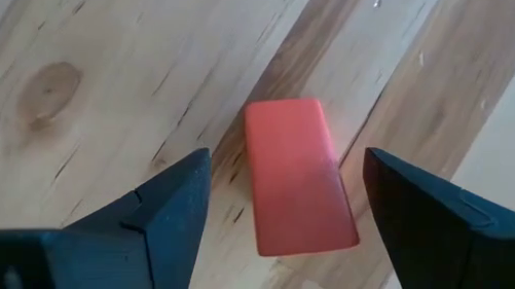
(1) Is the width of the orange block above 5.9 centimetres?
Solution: no
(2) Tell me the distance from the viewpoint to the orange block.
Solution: 9.8 centimetres
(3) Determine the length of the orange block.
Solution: 5.0 centimetres
